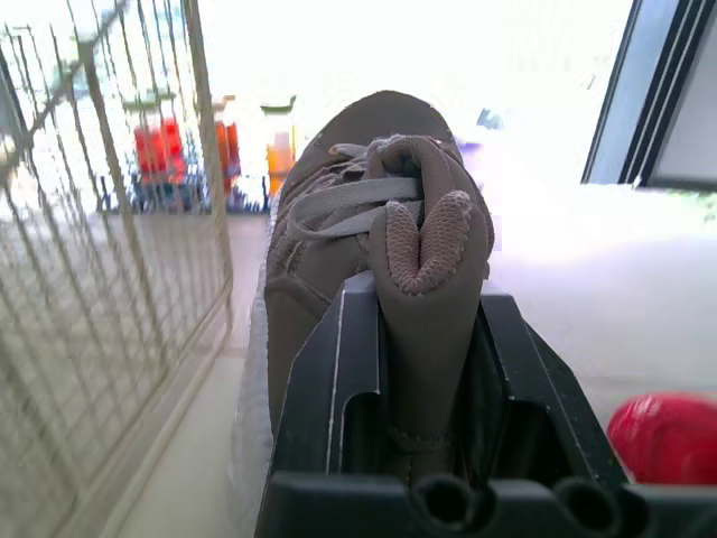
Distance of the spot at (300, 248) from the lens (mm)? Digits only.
109
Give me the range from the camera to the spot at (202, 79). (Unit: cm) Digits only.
22
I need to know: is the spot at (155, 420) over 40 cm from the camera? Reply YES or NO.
NO.
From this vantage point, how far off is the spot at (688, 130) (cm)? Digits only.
77
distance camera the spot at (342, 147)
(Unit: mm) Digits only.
135
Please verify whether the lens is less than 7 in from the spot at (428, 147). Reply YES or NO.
YES.
